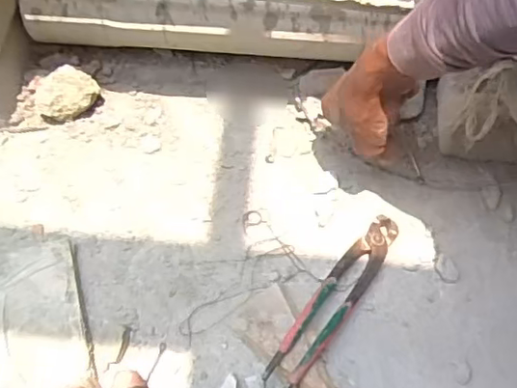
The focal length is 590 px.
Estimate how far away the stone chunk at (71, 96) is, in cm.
68.6
